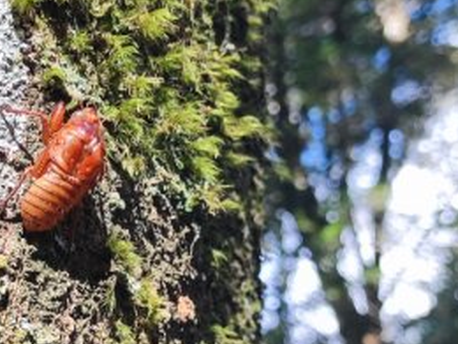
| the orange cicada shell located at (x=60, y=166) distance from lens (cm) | 28.5 |
